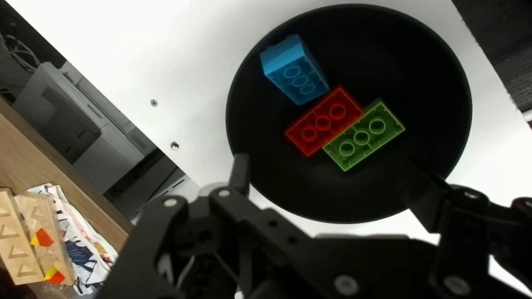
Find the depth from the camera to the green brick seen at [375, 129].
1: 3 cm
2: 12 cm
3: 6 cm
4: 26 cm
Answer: 4
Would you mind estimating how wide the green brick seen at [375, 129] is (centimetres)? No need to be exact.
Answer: 3 cm
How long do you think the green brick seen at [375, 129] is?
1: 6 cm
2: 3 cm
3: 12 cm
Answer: 1
